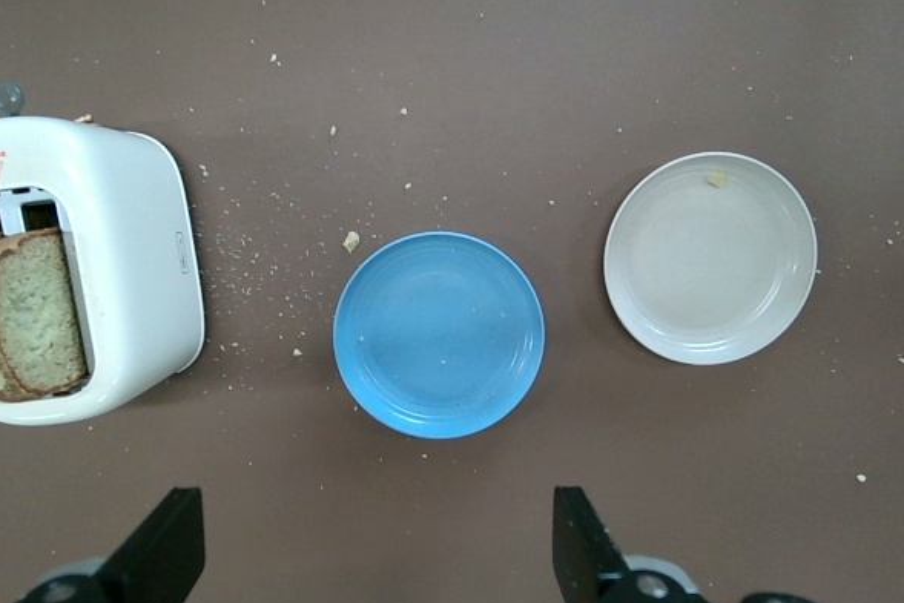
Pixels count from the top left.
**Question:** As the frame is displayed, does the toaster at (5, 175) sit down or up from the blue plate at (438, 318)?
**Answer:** up

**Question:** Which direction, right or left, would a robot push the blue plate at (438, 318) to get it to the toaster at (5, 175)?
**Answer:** left

